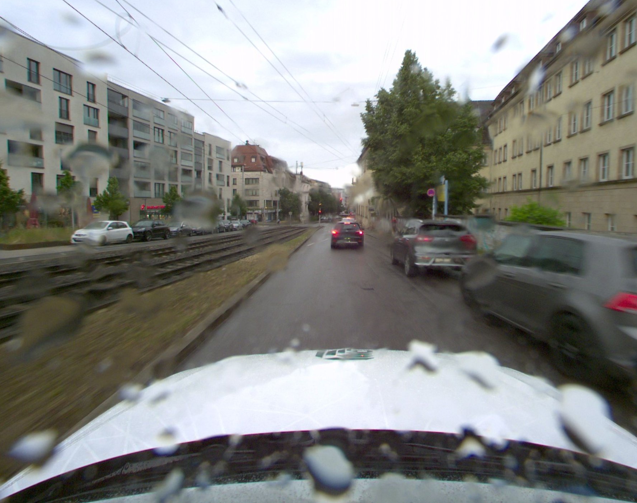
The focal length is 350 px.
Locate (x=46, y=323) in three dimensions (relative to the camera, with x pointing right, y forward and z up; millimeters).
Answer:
(-3467, 4833, -881)

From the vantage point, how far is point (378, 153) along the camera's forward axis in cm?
2392

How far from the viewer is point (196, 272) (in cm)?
889

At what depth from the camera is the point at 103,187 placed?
151 ft

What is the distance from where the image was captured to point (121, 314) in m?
5.14

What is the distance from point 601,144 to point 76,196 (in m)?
35.1

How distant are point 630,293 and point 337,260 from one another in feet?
33.9

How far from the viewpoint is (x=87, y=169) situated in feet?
145

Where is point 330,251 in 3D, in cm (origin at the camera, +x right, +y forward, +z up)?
(67, 1704, 5)

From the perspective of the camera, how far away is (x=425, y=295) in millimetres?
8728

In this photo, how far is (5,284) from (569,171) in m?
33.2

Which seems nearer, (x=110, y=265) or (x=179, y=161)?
(x=110, y=265)

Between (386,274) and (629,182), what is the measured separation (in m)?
19.1

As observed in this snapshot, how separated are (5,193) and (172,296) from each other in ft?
100.0

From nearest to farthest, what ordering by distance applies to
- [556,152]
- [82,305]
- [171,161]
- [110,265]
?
[82,305], [110,265], [556,152], [171,161]

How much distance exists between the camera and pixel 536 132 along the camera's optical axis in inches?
1244

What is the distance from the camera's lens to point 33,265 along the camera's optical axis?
496 inches

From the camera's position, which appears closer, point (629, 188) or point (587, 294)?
point (587, 294)

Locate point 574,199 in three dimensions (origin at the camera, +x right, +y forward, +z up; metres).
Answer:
(19.50, 24.99, 3.91)

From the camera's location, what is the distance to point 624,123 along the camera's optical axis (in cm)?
1907

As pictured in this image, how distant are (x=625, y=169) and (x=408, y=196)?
13.7 metres

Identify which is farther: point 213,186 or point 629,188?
point 213,186

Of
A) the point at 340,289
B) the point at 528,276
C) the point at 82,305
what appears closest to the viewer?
the point at 528,276
